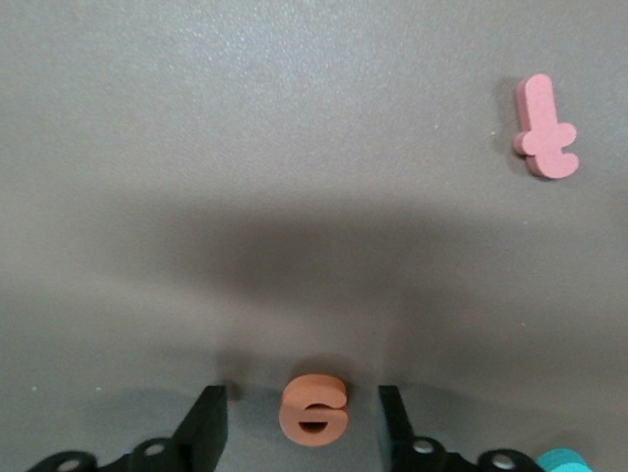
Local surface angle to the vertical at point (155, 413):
90 deg
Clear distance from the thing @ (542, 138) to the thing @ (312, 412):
9.5 cm
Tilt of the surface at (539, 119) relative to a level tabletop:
4 deg
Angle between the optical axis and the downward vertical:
13 deg
